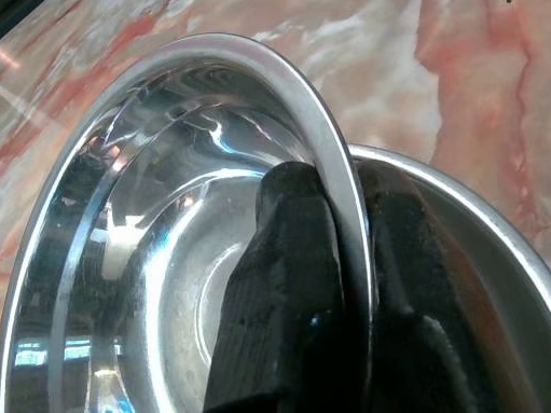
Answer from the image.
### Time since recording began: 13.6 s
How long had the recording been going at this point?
13.6 seconds

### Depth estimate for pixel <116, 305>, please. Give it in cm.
Approximately 17.0 centimetres.

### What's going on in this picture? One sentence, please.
A black two-fingered gripper is holding the rim of a shiny steel bowl, with another metal bowl beside it, over a reddish marble-patterned surface.

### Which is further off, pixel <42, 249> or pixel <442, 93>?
I'd go with pixel <442, 93>.

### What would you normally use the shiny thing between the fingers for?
Holding or mixing food

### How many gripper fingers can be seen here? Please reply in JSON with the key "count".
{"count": 2}

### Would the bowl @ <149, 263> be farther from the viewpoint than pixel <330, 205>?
Yes

